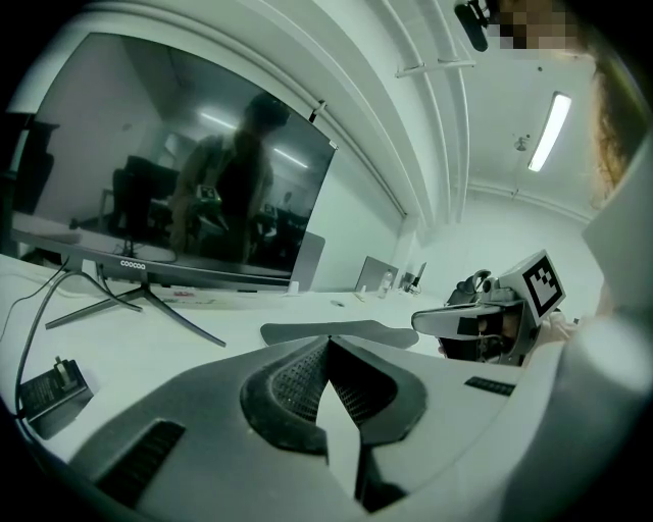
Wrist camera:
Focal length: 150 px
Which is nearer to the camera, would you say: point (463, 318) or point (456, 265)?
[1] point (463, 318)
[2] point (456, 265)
[1] point (463, 318)

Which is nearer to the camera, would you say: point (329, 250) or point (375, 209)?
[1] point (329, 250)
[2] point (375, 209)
[1] point (329, 250)

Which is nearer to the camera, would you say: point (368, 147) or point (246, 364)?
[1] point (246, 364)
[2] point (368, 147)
[1] point (246, 364)

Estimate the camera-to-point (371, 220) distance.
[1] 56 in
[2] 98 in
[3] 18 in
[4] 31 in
[1] 56 in

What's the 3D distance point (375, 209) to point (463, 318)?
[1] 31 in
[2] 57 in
[2] 57 in

